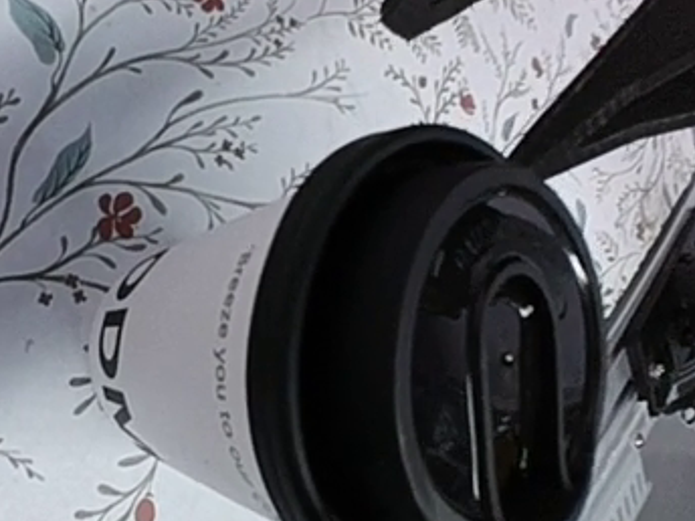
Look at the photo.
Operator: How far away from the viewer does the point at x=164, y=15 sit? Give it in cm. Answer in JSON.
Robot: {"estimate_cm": 21}
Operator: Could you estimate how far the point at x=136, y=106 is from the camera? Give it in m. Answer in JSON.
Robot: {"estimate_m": 0.20}
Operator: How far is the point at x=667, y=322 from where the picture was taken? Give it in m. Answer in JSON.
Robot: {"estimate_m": 0.44}
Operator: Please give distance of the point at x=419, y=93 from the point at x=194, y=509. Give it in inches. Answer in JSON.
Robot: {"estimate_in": 8}
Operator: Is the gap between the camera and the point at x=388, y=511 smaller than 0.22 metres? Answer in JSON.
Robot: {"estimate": true}
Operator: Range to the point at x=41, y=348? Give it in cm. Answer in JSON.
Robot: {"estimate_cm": 18}
